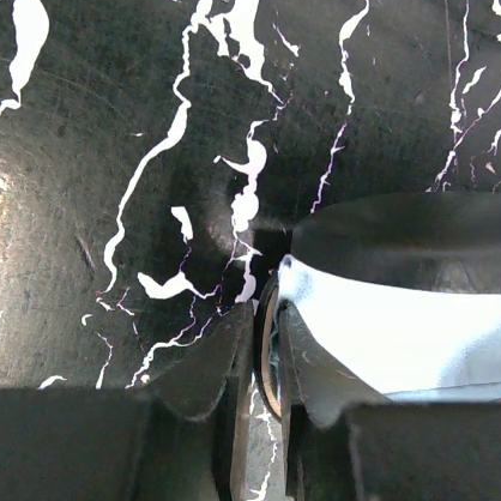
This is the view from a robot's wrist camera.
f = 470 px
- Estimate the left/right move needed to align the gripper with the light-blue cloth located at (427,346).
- 2.3 in right
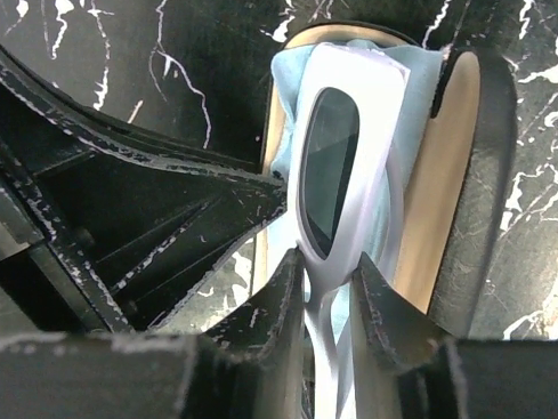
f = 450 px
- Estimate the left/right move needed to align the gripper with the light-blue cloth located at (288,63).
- 0.5 in left
